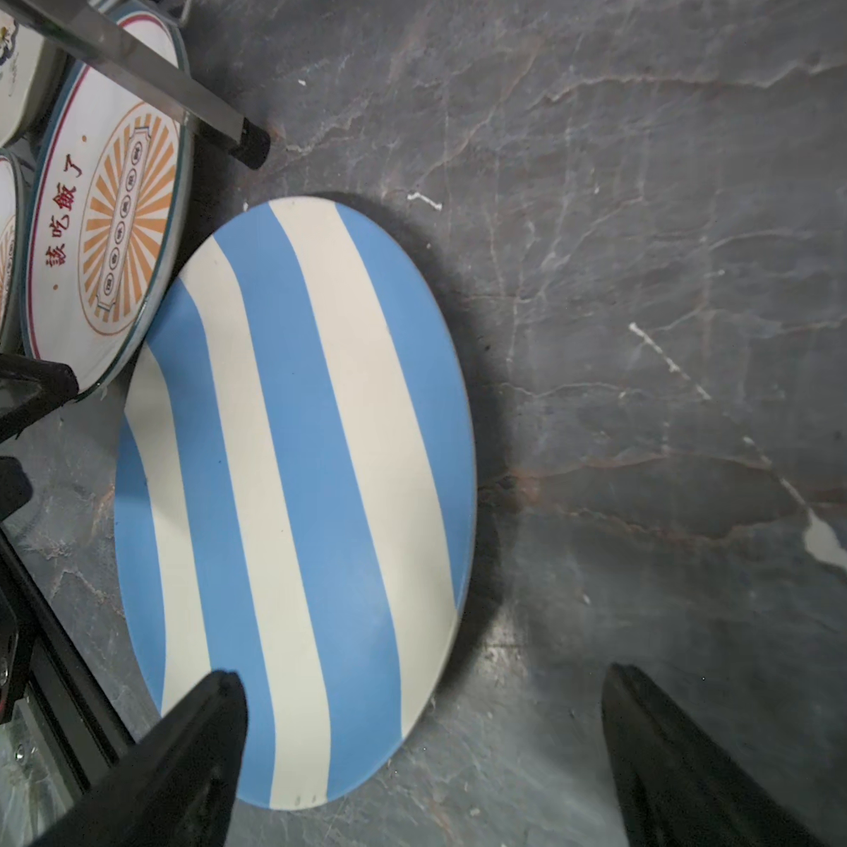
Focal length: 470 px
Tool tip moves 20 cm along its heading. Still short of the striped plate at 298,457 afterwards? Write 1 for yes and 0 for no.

0

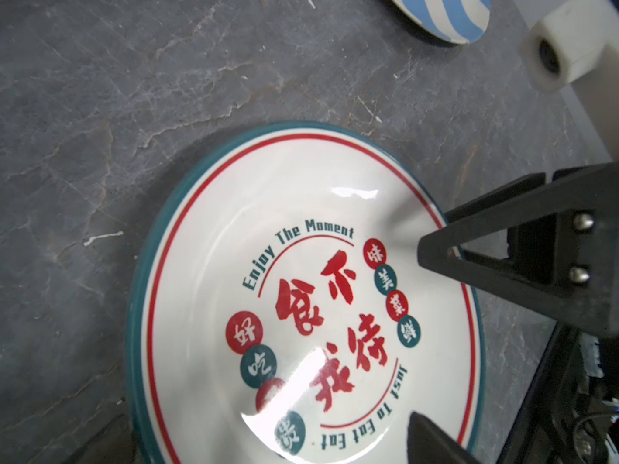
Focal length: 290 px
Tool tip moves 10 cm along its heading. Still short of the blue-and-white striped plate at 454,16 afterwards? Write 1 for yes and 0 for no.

1

